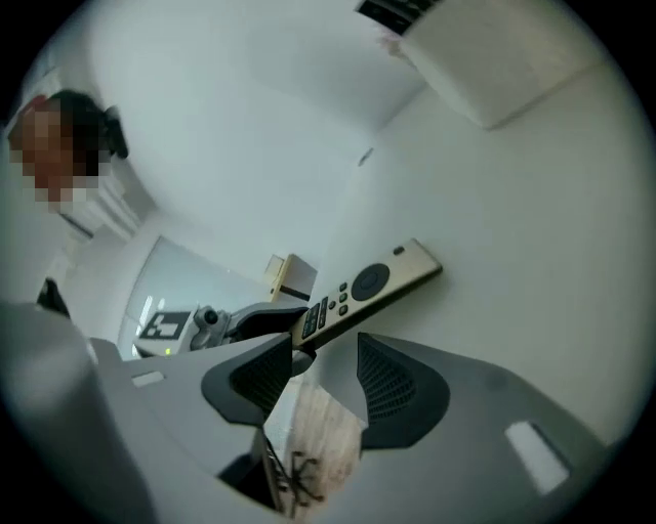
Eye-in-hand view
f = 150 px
closest to lens, the point at (231, 231) or the remote control at pixel (368, 287) ... the remote control at pixel (368, 287)
direct distance the remote control at pixel (368, 287)–the point at (436, 318) ... 51 mm
dist the point at (438, 298) to the point at (385, 187) ... 194 mm
